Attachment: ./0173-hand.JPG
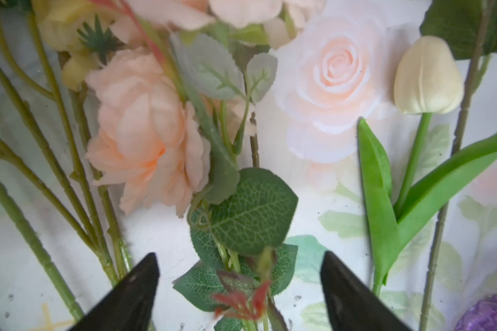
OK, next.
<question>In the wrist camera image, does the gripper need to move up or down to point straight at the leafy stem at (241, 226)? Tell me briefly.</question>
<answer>Up.</answer>
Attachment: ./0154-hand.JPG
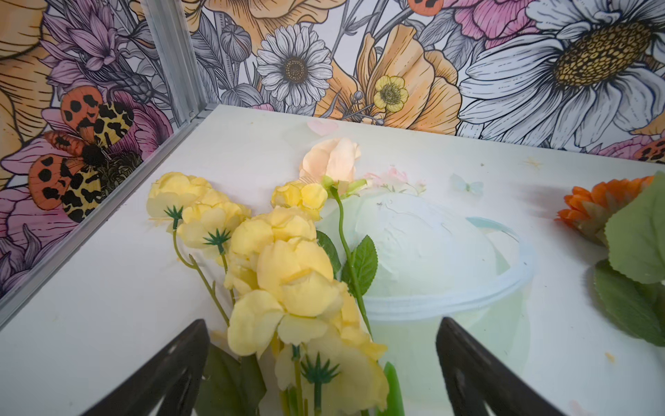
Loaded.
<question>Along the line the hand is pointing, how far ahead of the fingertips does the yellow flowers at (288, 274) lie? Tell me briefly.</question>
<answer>Approximately 0.017 m.</answer>
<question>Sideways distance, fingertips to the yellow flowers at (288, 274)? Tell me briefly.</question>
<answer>Around 0.017 m left.</answer>
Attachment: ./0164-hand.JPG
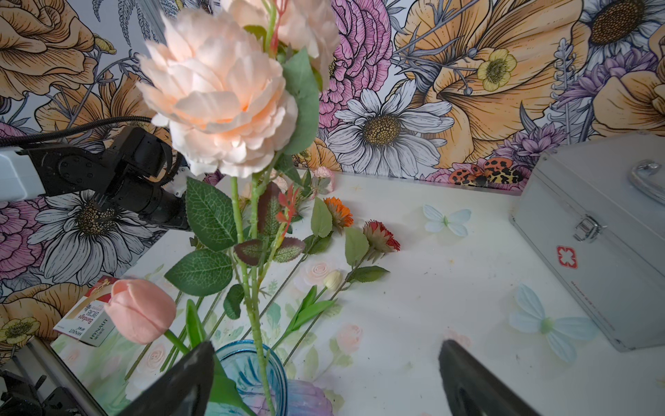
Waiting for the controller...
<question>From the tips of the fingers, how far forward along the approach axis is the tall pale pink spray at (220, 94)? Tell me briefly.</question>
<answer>Around 0.045 m forward.</answer>
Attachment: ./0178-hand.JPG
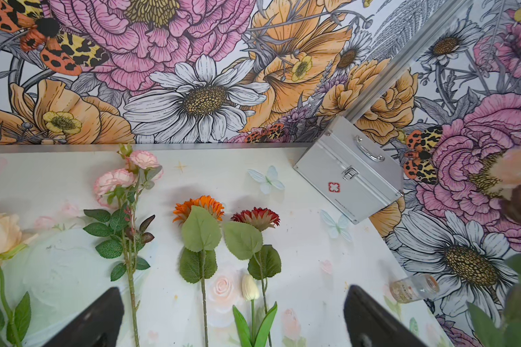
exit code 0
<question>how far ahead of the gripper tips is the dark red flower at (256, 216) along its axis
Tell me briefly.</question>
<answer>Estimated 0.327 m.</answer>
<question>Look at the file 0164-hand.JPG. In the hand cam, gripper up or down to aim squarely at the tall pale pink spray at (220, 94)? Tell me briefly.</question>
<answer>Up, in the camera frame.</answer>
